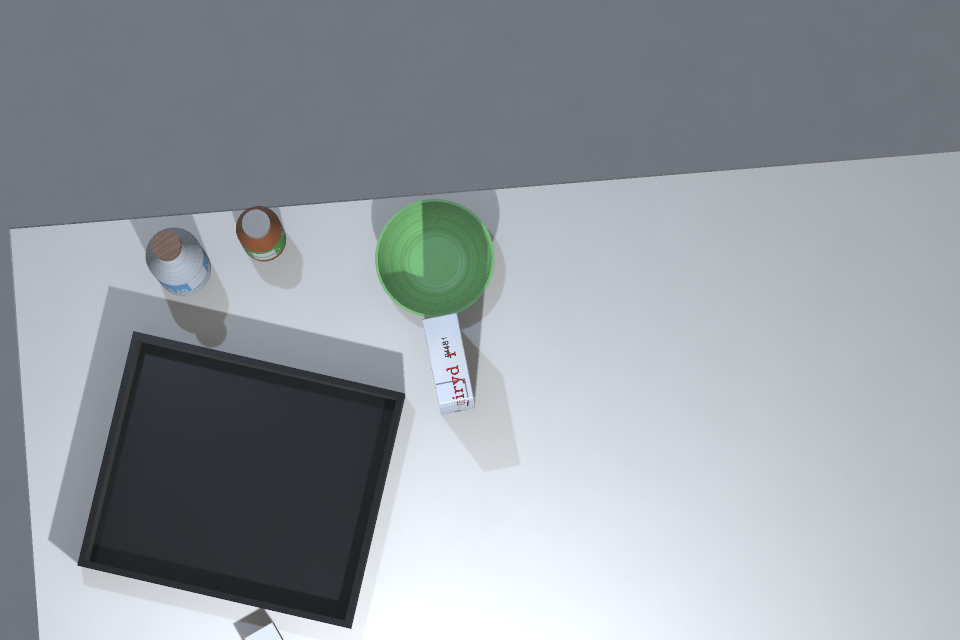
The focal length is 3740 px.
Let me check the distance from the point at column 241, row 214 to the tray at column 241, row 479. Answer: 1.0 ft
Please report the distance between the lens and the bottle at column 178, row 261. Answer: 12.9 ft
What distance separates the box at column 448, row 363 from the camera? Answer: 13.0 ft
What depth does the camera see the tray at column 241, row 479 at? Answer: 13.4 ft
I'm trying to figure out if the point at column 145, row 568 or the point at column 224, row 205 is closer to the camera. Which? Answer: The point at column 145, row 568
Out of the point at column 165, row 582 and the point at column 139, row 90, which is closer in? Answer: The point at column 165, row 582
In this image, is the point at column 241, row 214 over 20 ft away from the camera? Yes or no? Answer: No
Checking: how far is the point at column 243, row 371 from my camera right now? Answer: 13.5 ft
